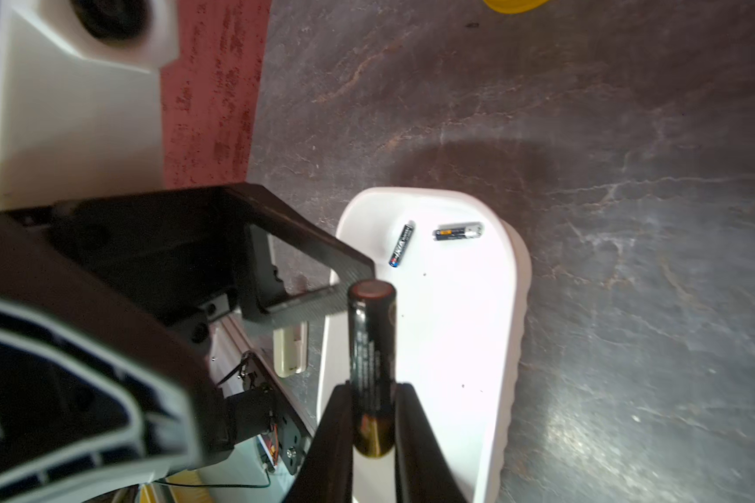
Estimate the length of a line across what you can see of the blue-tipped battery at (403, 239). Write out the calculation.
Real size ≈ 4.7 cm
Edge pixels: (392, 266), (412, 221)
Size in pixels = √((412 − 392)² + (266 − 221)²) = 49 px
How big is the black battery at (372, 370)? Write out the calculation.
Real size ≈ 4.7 cm
Edge pixels: (372, 280), (372, 457)
Size in pixels = 457 − 280 = 177 px
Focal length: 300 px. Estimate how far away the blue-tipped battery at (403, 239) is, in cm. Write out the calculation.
Depth = focal length × real size / size in pixels = 300 × 4.7 / 49 = 28.8 cm
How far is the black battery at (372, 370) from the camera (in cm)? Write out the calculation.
Depth = focal length × real size / size in pixels = 300 × 4.7 / 177 = 8.0 cm
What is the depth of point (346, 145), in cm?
37.7
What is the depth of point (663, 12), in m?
0.171
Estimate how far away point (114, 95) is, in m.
0.097
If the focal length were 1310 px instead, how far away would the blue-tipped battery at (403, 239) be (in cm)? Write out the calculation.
Depth = focal length × real size / size in pixels = 1310 × 4.7 / 49 = 125.7 cm
